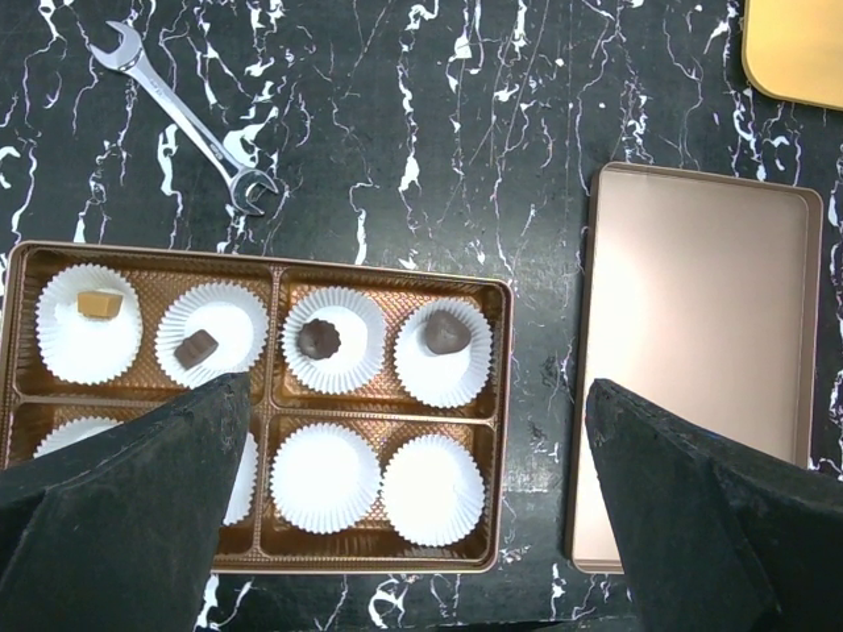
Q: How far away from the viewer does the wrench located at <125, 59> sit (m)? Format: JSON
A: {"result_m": 0.405}
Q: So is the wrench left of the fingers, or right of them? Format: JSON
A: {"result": "left"}
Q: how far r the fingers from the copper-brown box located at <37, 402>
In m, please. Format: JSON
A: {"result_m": 0.314}
